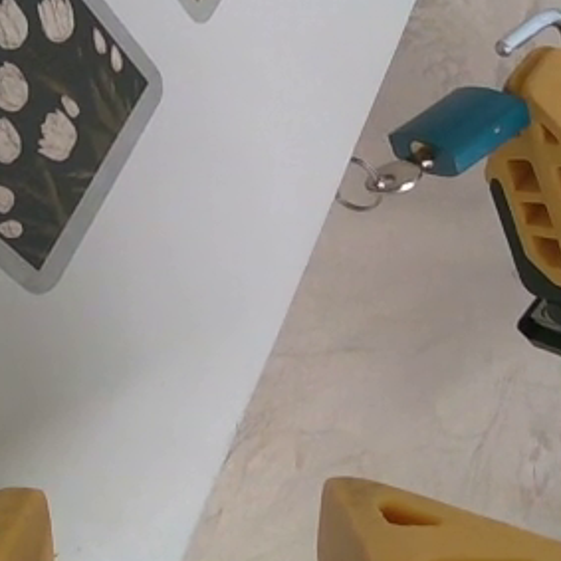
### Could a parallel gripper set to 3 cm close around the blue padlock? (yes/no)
yes

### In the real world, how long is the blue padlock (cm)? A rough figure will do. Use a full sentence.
Measured along its longest side, the blue padlock is about 3 cm.

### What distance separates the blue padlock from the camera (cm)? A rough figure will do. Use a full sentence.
The z-distance from the camera to the blue padlock is 19 cm.

